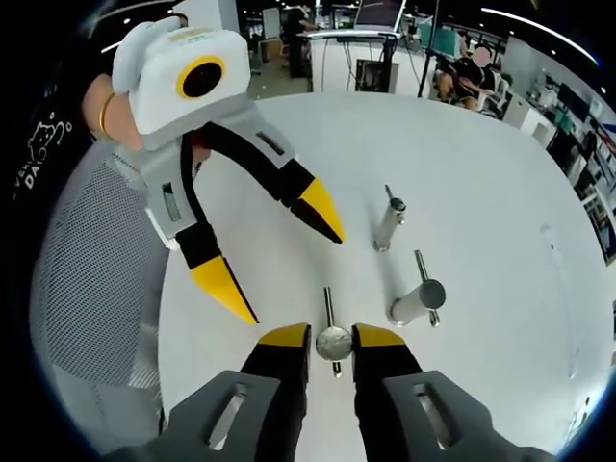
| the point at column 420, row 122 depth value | 33.3 cm. |
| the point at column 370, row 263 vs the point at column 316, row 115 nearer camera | The point at column 370, row 263. |
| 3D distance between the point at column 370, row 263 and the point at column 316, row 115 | 29.8 cm. |
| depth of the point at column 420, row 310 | 10.8 cm. |
